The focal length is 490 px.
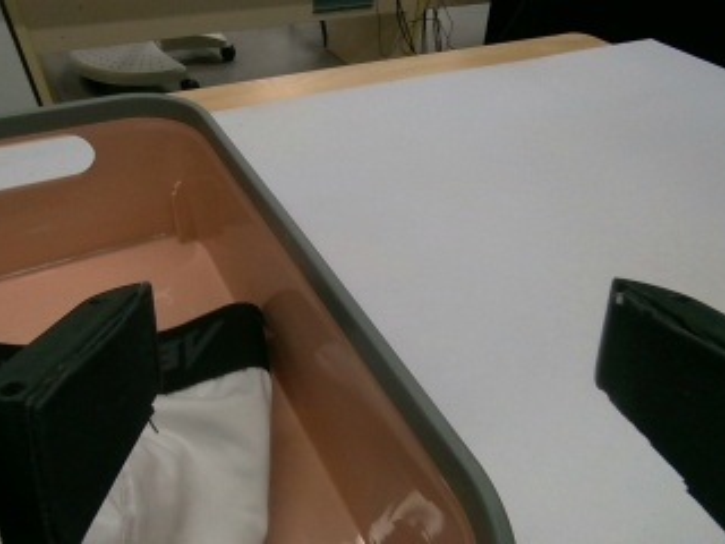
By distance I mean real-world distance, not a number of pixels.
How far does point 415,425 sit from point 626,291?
68 millimetres

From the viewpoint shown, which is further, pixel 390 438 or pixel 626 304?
pixel 390 438

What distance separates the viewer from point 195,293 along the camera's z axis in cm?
26.6

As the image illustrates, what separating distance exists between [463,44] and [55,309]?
1801mm

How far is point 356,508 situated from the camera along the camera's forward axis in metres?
0.185

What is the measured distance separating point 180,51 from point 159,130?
6.501 ft

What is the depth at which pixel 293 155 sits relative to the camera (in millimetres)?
383

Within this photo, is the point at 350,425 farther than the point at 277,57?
No

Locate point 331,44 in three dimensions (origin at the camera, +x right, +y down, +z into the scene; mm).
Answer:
(-135, -973, 2091)

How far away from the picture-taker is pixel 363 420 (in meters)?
0.161

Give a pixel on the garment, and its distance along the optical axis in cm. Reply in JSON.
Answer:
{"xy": [193, 454], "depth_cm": 17.1}

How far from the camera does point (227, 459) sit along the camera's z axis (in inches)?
6.79

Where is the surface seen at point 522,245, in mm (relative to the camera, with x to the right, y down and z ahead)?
(103, -17, 329)

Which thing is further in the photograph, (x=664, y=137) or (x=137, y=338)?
(x=664, y=137)

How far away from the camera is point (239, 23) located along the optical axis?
1.359m

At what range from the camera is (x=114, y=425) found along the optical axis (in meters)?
0.072

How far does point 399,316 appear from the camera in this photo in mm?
274

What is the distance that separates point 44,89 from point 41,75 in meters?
0.036
